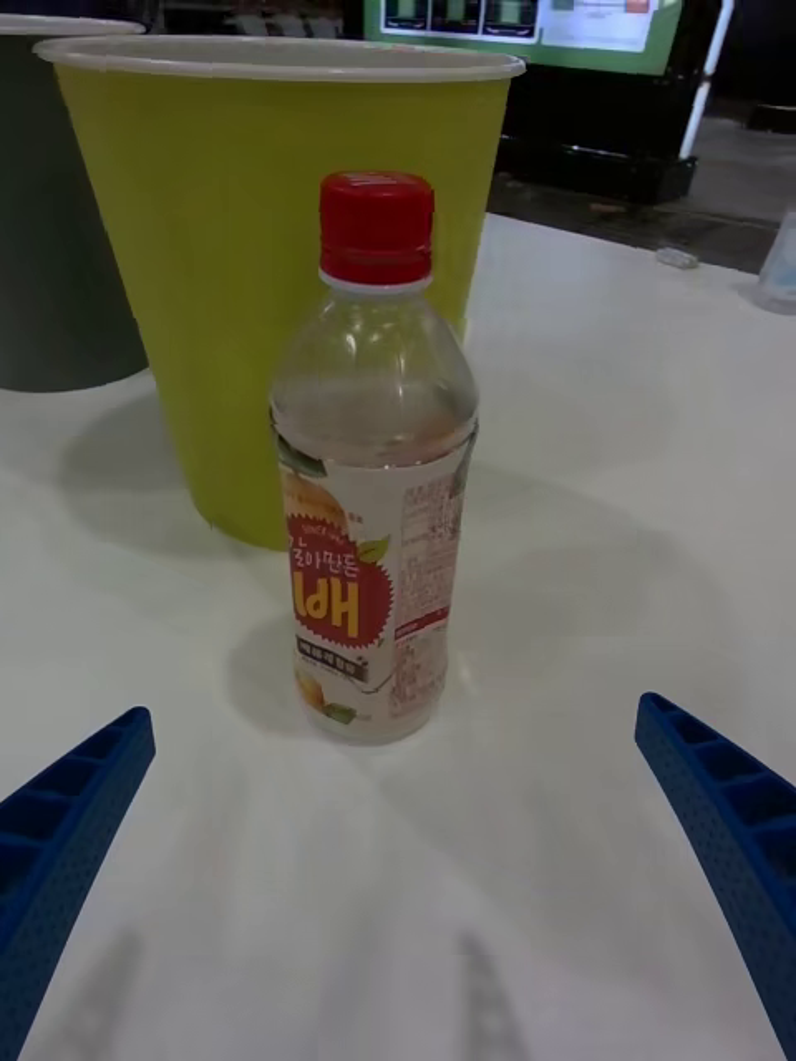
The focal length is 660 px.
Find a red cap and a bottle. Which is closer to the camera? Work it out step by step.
Red cap: at (360, 226), depth ≈ 16.5 cm
Bottle: at (373, 421), depth ≈ 18.5 cm
Compare the depths: 16.5 < 18.5
Answer: red cap
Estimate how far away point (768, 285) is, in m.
0.708
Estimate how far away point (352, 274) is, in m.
0.173
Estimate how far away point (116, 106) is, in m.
0.230
